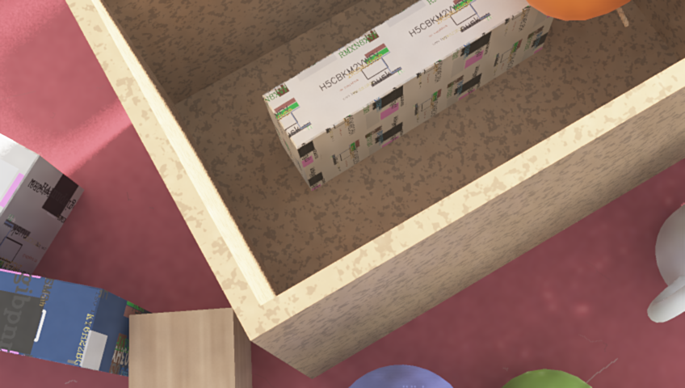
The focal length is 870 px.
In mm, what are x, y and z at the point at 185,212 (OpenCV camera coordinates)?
(-55, 7, 305)

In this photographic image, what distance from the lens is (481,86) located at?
54.2 cm

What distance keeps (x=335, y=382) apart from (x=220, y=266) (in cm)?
22.3

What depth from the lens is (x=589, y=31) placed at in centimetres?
54.7

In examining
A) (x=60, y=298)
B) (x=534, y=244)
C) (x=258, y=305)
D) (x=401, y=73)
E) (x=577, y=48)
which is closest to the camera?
(x=258, y=305)

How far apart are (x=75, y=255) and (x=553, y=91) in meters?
0.31

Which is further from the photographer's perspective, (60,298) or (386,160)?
(386,160)

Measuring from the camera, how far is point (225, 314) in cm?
46.0

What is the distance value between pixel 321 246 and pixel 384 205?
0.04 meters

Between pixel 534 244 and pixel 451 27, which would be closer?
pixel 451 27

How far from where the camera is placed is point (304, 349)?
0.38 meters

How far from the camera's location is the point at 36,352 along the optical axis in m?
0.42

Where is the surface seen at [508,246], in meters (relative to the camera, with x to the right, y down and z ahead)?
(0.085, 0.027, 0.444)

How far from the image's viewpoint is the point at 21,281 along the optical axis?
0.43 m

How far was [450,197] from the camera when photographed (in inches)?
11.84

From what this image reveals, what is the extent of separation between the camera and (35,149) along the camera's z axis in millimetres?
552

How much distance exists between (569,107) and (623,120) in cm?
23.5
